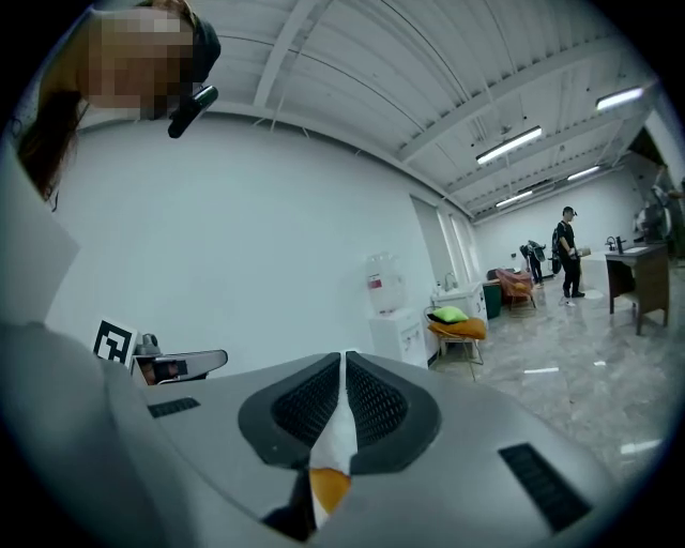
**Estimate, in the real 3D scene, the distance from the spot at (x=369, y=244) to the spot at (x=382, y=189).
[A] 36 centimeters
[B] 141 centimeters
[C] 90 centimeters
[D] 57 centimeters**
C

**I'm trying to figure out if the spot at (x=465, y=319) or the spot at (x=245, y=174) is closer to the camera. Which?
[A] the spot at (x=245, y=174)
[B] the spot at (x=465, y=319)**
A

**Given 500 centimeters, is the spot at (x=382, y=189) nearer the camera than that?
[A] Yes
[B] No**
A

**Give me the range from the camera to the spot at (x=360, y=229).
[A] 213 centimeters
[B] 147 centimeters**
B

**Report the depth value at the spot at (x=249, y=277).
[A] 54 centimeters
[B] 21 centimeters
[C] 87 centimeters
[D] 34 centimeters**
C

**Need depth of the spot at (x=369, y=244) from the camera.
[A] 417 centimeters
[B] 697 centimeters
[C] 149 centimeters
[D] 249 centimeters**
C

